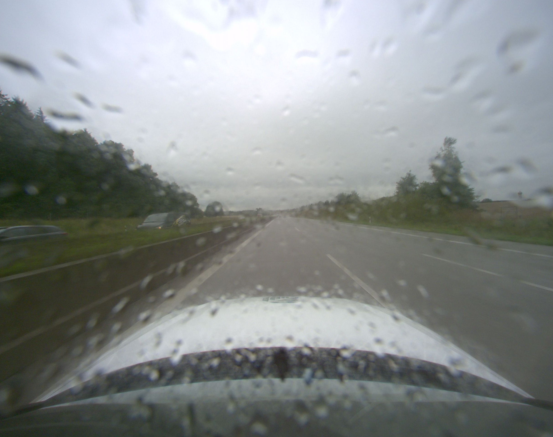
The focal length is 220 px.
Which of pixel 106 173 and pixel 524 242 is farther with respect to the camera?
pixel 106 173

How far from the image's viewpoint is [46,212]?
118ft

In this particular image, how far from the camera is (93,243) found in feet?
18.7

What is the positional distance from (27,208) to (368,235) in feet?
158

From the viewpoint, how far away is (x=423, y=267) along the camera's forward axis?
6083mm

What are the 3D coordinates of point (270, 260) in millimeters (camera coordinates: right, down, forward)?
(-191, 1383, 7447)

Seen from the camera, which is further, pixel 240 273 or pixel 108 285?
pixel 240 273

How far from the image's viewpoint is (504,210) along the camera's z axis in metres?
20.2

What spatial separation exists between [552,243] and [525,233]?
5410 mm

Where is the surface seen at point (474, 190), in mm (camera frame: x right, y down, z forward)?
(31547, -4446, 34756)

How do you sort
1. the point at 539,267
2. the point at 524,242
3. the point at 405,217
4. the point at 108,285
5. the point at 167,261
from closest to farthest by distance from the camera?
the point at 108,285
the point at 167,261
the point at 539,267
the point at 524,242
the point at 405,217

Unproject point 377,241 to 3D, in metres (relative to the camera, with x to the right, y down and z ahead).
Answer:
(5.40, 1.23, 11.79)

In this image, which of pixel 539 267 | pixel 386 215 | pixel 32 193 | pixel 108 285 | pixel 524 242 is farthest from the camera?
pixel 32 193

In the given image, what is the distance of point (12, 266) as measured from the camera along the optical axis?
2598 mm

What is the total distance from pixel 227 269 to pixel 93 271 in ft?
10.7

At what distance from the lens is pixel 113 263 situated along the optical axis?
3722 mm

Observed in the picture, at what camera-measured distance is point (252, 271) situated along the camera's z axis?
6063mm

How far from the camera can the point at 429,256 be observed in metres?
7.68

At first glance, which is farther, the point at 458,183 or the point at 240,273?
the point at 458,183

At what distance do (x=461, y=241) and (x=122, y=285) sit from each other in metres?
14.5

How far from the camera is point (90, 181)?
4770cm

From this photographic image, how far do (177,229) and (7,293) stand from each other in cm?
812

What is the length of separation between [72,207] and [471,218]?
61.2m
